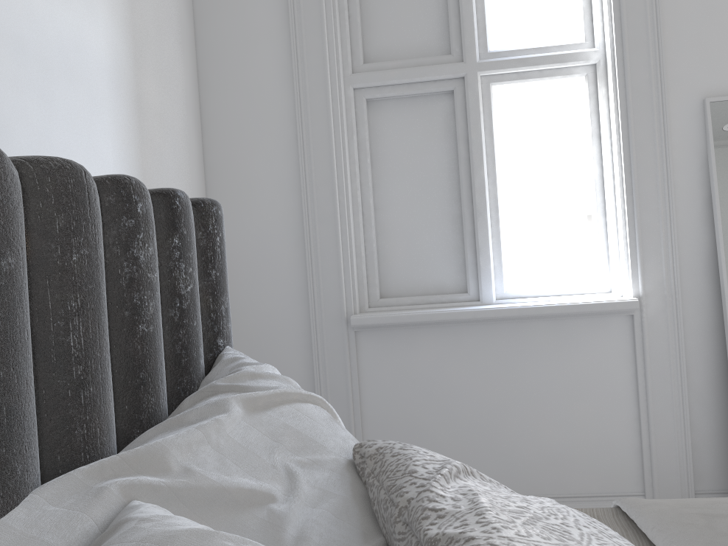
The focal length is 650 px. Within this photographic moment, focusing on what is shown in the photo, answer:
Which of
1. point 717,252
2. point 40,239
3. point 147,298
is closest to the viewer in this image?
point 40,239

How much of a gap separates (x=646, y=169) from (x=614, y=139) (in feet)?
0.55

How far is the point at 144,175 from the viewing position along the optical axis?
2147mm

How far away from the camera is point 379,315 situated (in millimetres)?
2529

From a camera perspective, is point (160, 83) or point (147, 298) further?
point (160, 83)

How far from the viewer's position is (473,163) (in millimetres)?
2630

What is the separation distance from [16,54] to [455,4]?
174cm

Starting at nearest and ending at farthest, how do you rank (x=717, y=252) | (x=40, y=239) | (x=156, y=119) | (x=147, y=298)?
(x=40, y=239), (x=147, y=298), (x=156, y=119), (x=717, y=252)

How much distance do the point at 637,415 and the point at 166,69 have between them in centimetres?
219

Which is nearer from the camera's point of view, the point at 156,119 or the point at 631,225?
the point at 156,119

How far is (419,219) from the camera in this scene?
2.74 m

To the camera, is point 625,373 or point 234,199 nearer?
point 625,373

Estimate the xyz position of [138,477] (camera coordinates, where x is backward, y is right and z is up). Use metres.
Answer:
(-0.77, -0.26, -0.24)

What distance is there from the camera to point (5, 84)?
1477 mm

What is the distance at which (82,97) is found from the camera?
180 centimetres

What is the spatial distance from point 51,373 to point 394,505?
45 centimetres

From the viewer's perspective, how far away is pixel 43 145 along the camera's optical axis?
63.2 inches

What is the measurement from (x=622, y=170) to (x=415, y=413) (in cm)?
124

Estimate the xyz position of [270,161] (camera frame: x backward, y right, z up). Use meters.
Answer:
(-2.66, -0.38, 0.45)

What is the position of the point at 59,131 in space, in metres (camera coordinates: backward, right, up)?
(-1.68, -0.78, 0.36)

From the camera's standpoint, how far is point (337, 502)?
2.95 ft

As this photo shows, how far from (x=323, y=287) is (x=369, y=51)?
1.02m

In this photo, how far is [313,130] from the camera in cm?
262
